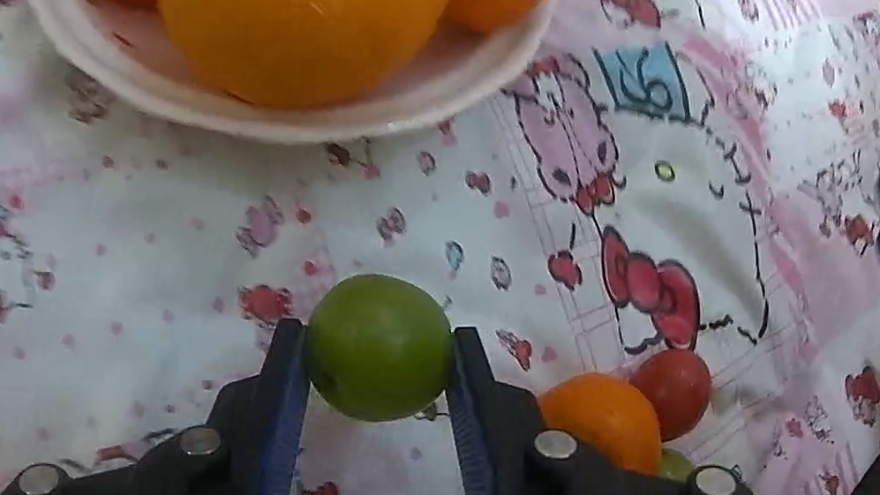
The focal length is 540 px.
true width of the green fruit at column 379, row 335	1.2 inches
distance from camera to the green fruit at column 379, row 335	4.2 inches
